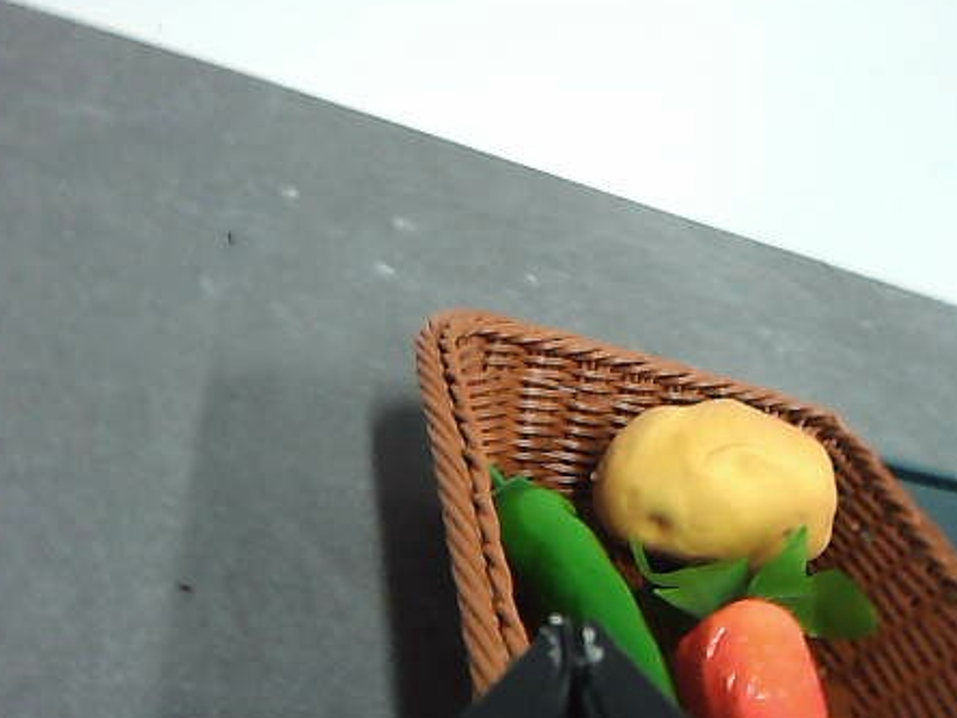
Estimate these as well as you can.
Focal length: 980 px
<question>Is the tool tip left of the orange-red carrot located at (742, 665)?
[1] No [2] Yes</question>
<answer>[2]</answer>
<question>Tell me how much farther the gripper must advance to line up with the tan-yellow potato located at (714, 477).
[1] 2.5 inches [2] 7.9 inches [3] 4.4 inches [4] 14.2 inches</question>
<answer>[2]</answer>
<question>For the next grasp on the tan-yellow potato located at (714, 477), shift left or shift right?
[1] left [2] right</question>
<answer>[2]</answer>
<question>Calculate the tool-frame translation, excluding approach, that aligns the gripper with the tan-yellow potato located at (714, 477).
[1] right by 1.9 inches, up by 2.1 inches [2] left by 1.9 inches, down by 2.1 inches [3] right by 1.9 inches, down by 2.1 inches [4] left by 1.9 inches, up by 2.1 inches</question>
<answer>[3]</answer>
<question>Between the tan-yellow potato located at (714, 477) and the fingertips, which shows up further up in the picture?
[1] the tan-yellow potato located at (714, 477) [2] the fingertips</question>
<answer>[1]</answer>
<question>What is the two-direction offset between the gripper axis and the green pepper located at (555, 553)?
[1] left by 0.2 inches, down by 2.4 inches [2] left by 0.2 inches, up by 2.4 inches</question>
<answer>[1]</answer>
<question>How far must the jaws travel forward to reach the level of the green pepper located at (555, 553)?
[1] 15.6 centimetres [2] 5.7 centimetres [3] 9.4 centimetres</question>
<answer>[1]</answer>
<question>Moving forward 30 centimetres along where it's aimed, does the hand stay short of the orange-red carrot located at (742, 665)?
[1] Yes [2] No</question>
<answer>[2]</answer>
